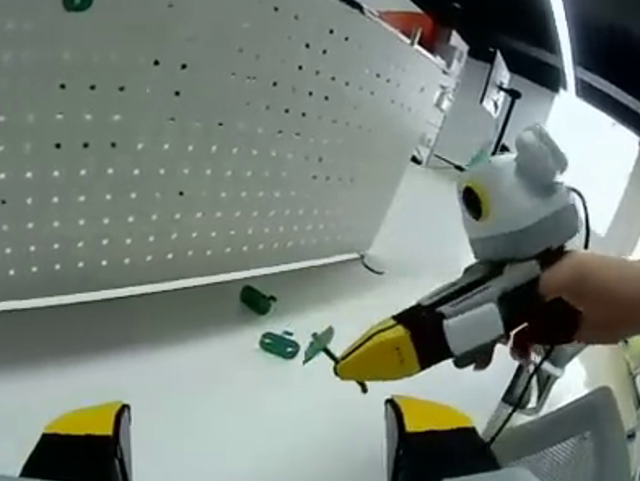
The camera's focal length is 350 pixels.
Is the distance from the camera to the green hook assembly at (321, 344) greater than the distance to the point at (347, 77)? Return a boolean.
False
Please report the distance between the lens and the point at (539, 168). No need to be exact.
The camera is 17 cm from the point at (539, 168).
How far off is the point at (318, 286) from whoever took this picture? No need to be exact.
Somewhere near 51 cm.
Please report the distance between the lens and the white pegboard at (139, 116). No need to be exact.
It's 26 cm away.
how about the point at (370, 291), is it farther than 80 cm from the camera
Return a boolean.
False
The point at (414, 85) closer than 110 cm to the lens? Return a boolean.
True
